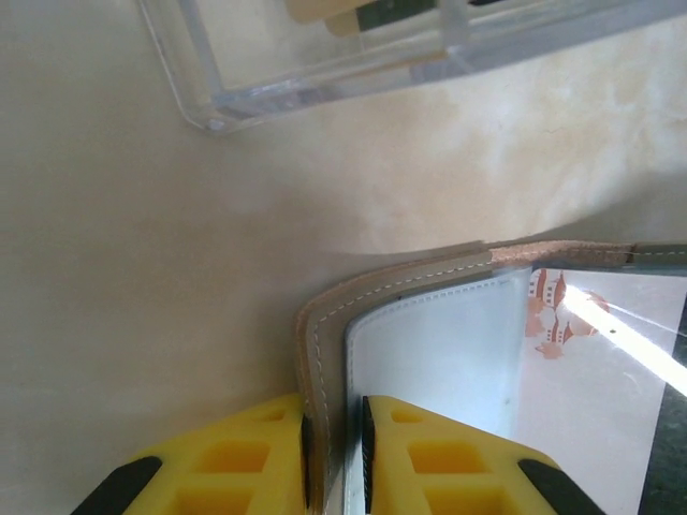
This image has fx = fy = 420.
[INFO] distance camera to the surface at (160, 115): 6.7 cm
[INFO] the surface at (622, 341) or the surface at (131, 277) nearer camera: the surface at (131, 277)
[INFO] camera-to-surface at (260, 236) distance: 8.1 cm
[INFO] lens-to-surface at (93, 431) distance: 7.8 cm
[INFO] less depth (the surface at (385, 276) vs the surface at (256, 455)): the surface at (256, 455)
